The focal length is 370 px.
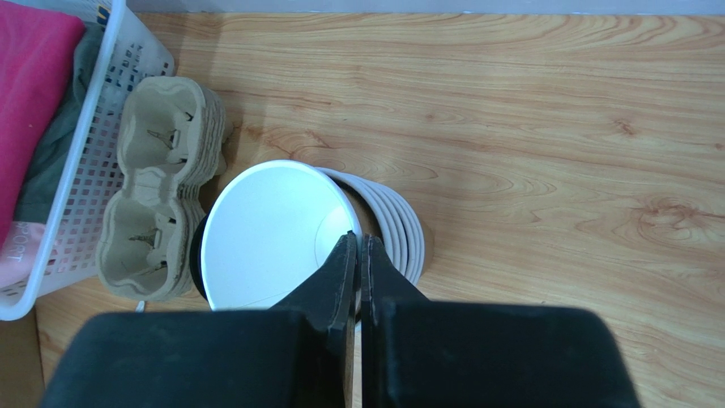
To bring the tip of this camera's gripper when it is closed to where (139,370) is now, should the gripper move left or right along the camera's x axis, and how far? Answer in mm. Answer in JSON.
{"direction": "left", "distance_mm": 18}

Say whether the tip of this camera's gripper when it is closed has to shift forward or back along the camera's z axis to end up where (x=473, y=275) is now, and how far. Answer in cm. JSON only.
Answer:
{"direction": "forward", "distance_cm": 15.5}

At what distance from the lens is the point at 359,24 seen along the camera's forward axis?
36.3 cm

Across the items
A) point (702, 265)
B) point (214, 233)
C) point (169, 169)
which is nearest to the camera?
point (214, 233)

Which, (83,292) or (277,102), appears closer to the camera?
(277,102)

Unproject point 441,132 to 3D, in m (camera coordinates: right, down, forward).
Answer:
(0.074, -0.063, 0.325)

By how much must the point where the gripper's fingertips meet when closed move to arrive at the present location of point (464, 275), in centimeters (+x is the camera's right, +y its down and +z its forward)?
(9.0, 4.4, 15.7)

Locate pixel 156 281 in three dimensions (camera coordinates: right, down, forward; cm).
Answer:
(-19.4, 7.6, 34.9)

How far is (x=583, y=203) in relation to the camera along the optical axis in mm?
281

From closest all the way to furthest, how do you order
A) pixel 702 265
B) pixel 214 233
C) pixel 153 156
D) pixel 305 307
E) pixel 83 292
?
pixel 305 307, pixel 214 233, pixel 702 265, pixel 153 156, pixel 83 292

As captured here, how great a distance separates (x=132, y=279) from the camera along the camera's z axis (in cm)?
34.5

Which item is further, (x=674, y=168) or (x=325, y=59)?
(x=325, y=59)

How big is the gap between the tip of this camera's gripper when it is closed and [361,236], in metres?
0.006

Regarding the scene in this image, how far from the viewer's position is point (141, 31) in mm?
374

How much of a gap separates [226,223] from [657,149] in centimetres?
30.4

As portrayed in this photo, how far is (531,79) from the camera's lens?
0.30 m

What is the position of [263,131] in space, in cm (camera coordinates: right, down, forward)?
(-10.1, -7.6, 39.1)

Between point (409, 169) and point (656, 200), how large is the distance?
18.6 centimetres

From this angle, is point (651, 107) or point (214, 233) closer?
point (214, 233)

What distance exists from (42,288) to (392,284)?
1.353ft

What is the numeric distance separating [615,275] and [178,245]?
1.175ft

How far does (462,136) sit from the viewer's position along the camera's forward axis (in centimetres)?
31.8

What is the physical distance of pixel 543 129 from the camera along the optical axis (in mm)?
295

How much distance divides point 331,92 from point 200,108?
12.4cm

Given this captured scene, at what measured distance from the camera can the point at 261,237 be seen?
195mm

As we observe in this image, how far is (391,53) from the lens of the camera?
348 millimetres

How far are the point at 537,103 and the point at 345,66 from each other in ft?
0.59
